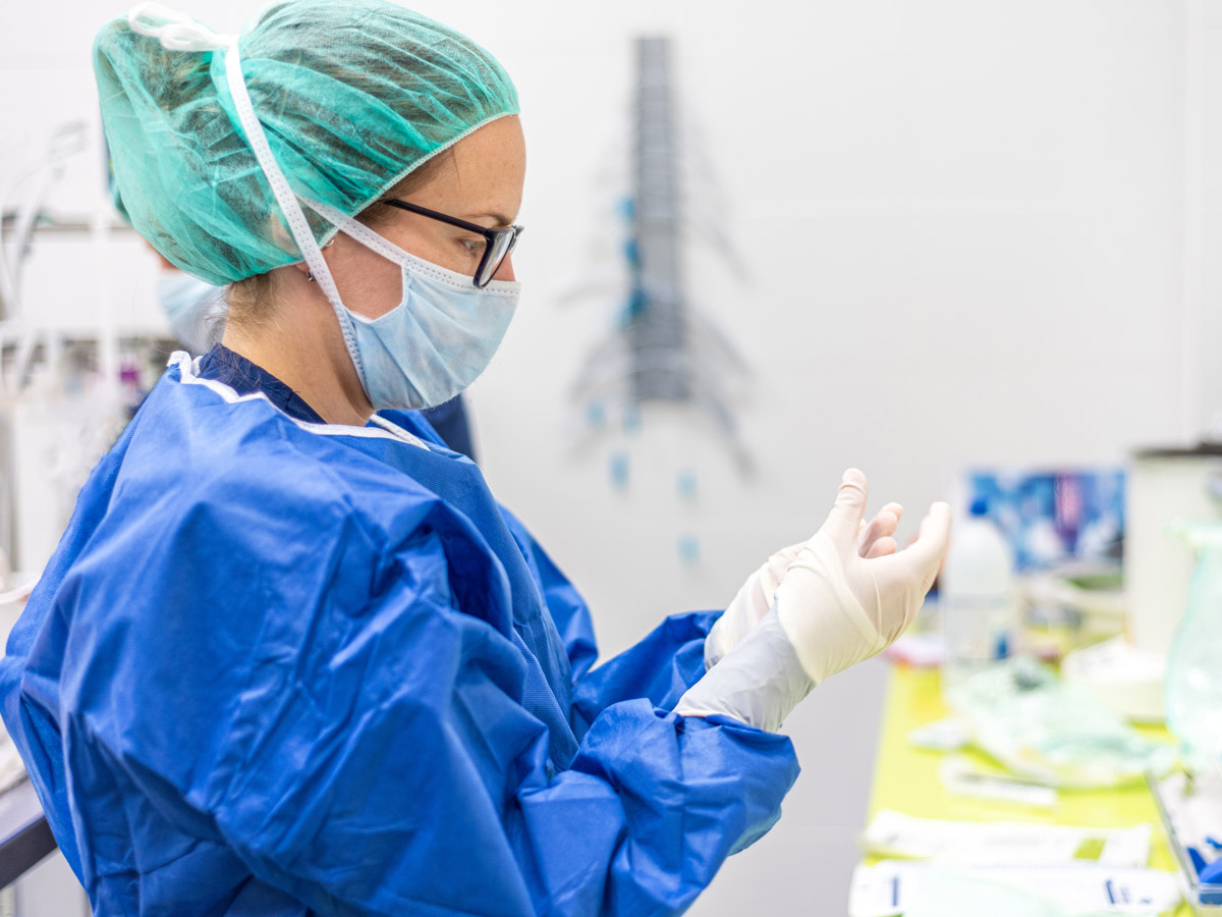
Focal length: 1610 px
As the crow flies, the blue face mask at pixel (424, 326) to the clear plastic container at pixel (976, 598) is 81.9 cm.
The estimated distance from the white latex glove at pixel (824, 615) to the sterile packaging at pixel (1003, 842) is 34.6 cm.
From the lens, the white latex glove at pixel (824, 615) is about 101.7 cm away.
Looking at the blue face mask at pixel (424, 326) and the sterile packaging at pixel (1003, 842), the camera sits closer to the blue face mask.
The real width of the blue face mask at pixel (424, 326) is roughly 15.8 cm.
